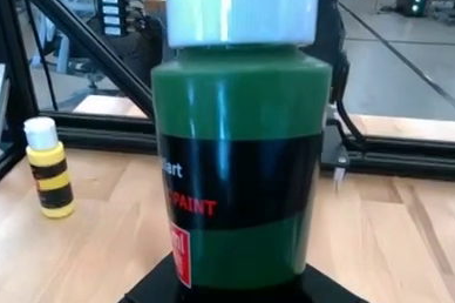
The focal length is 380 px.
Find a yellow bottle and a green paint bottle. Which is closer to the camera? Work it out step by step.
Yellow bottle: pixel (47, 156), depth ~ 35.6 cm
Green paint bottle: pixel (242, 88), depth ~ 5.9 cm
Compare the depths: 5.9 < 35.6
Answer: green paint bottle
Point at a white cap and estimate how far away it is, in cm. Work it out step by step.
Pixel: (214, 18)
Opposite edges: (168, 20), (316, 20)
Apparent span = 316 - 168 = 148 px
True span ~ 2.5 cm
Depth = focal length * true span / apparent span = 380 * 2.5 / 148 = 6.4 cm
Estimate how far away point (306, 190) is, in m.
0.070
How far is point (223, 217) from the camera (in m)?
0.067
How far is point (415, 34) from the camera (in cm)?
457.5
